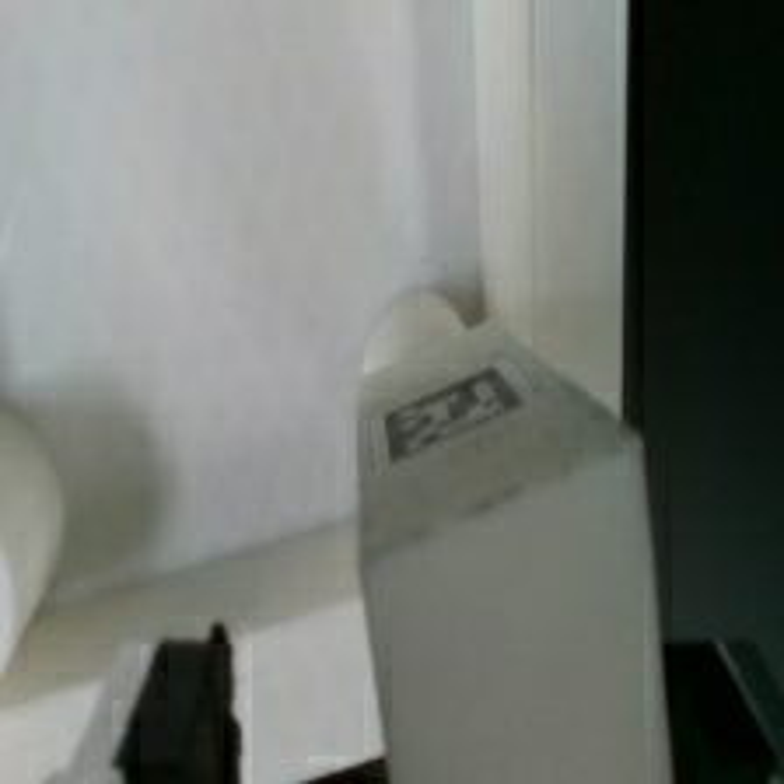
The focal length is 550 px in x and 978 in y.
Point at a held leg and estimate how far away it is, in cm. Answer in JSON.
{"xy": [491, 526], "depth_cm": 6.9}
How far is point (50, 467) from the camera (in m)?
0.144
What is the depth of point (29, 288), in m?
0.137
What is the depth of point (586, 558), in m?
0.071
